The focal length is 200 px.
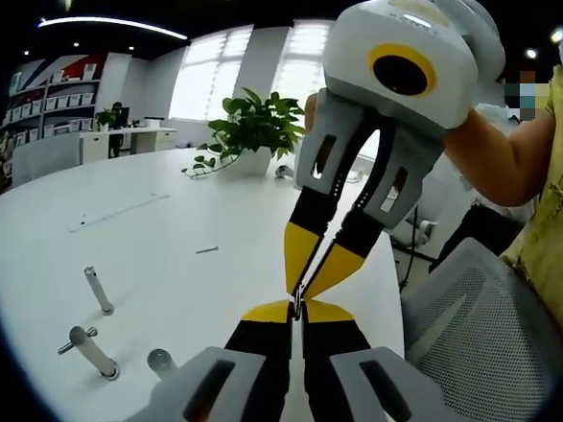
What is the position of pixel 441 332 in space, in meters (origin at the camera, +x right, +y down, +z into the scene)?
(0.213, 0.165, 0.171)

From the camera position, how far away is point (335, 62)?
0.060 meters

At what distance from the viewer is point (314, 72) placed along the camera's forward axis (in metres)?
2.101

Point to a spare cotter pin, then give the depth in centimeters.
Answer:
[207,251], 31.7 centimeters

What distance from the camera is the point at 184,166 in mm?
781

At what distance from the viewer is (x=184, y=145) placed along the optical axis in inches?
132.51

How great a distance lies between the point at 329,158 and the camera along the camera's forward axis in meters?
0.106

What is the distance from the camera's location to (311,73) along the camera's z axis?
6.954ft

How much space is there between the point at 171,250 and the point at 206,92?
141.07 inches

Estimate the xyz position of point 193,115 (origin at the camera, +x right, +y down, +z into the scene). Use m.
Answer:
(-1.641, -1.742, 3.178)

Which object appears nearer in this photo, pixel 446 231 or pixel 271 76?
pixel 446 231

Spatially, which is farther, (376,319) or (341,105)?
(376,319)

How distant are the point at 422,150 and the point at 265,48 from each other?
318.2 cm

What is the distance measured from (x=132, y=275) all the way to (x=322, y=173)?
0.279m

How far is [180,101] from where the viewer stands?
10.630 feet

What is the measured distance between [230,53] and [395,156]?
3719 millimetres

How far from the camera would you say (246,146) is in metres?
0.710

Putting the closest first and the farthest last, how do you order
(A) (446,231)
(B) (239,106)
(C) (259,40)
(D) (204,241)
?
(D) (204,241) < (B) (239,106) < (A) (446,231) < (C) (259,40)
